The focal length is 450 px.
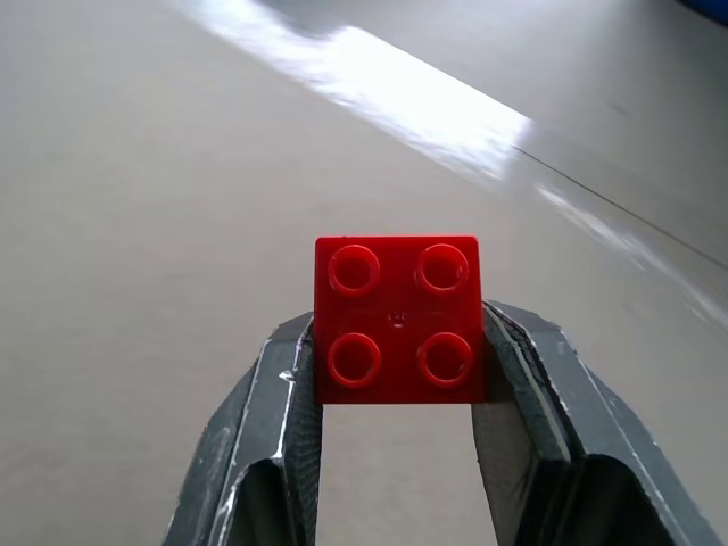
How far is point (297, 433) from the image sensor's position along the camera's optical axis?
6.6 centimetres

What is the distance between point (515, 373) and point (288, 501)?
1.48 inches

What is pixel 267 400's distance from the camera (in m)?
0.066

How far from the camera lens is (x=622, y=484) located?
5.5 cm

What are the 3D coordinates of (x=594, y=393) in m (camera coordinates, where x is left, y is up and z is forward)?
(-0.033, -0.017, 0.062)

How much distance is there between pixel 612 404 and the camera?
2.41 inches

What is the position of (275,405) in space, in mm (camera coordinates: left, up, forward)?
(12, -19, 65)

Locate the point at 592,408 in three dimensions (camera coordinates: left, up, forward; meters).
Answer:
(-0.032, -0.019, 0.060)

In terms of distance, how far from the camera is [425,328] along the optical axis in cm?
8.3

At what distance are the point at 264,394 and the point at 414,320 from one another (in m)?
0.031

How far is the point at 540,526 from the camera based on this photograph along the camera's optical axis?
61 mm

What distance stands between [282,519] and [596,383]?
48 mm

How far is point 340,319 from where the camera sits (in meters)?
0.084

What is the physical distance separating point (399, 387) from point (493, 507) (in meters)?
0.025

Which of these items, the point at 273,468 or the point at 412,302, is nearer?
the point at 273,468

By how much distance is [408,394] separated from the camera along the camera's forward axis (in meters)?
0.081

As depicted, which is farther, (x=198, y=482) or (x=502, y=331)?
(x=502, y=331)

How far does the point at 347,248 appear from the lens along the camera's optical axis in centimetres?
8.4

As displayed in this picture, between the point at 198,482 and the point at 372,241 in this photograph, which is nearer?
the point at 198,482

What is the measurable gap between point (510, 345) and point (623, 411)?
0.019m
